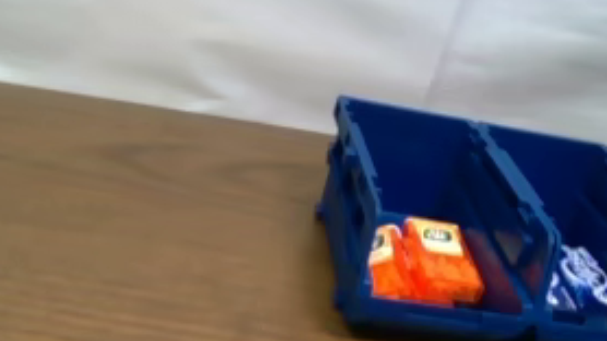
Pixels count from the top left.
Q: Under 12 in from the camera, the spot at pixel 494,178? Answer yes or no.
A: No
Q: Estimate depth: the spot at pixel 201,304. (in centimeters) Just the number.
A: 39.3
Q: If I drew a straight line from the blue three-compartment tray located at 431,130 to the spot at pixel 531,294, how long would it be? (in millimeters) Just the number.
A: 150
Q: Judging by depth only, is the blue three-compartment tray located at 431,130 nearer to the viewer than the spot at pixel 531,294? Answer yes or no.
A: No
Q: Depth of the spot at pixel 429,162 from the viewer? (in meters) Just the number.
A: 0.511
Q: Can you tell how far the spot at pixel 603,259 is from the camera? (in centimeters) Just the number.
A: 48.7
